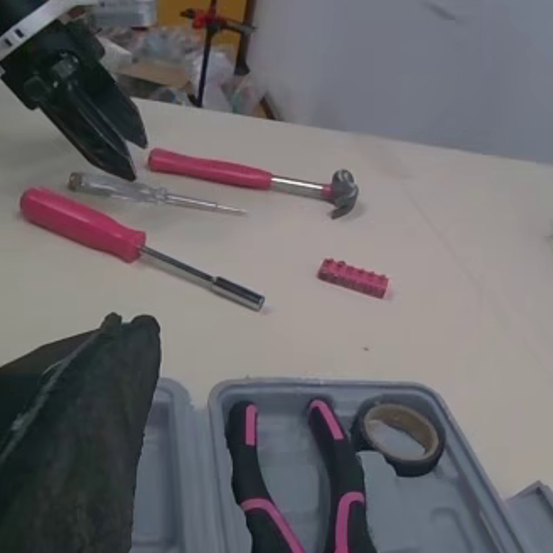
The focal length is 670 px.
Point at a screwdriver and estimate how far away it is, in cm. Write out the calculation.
Location: (46, 208)
Edge pixels: (21, 197), (262, 302)
Size in pixels = √((262 − 21)² + (302 − 197)²) = 263 px
Physical size ≈ 16.8 cm
Distance from the camera = focal length × physical size / size in pixels = 670 × 16.8 / 263 = 42.8 cm
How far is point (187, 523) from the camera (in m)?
0.239
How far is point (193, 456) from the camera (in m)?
0.266
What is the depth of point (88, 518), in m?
0.070
